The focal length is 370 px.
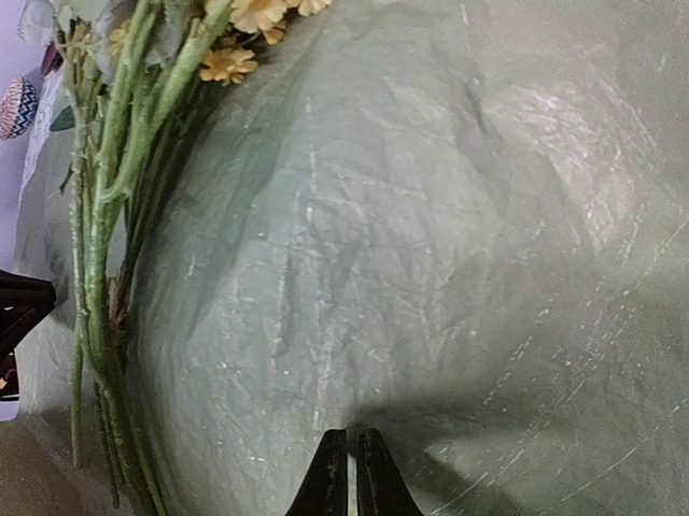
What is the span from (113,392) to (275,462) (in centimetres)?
10.3

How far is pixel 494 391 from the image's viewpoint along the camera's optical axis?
8.2cm

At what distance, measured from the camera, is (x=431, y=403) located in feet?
0.298

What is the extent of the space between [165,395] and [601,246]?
0.188m

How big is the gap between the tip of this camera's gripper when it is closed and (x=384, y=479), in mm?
29

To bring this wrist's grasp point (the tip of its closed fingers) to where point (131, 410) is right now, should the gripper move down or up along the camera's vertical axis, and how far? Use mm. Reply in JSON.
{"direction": "down", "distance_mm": 37}

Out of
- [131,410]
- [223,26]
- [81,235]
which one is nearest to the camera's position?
[223,26]

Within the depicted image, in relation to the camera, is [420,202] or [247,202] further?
[247,202]

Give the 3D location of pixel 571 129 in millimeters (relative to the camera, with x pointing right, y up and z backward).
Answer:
(54, 30, -73)

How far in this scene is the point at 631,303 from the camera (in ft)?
0.215

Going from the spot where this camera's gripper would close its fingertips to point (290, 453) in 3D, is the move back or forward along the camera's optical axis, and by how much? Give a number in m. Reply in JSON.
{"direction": "forward", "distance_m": 0.023}

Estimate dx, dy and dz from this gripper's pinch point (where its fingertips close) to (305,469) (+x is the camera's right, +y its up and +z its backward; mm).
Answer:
(-16, -22, -19)

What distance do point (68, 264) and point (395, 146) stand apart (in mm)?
248

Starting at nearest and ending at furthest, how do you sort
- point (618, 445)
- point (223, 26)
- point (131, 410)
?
point (618, 445)
point (223, 26)
point (131, 410)

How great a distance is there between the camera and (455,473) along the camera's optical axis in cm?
8.6

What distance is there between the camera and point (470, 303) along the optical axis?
0.284 ft

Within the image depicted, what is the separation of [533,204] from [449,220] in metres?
0.022

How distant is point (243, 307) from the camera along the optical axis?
0.123 m

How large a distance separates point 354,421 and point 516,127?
0.303ft

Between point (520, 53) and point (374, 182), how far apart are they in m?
0.054

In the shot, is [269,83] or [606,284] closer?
[606,284]

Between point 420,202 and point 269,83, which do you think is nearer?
point 420,202

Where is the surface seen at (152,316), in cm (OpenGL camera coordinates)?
(-9.6, -3.0, -16.2)

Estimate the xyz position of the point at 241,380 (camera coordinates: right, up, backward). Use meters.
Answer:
(-0.039, -0.046, -0.127)

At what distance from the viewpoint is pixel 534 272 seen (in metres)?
0.079

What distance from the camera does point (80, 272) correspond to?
5.02 inches

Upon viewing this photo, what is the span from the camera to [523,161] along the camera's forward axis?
0.080 meters
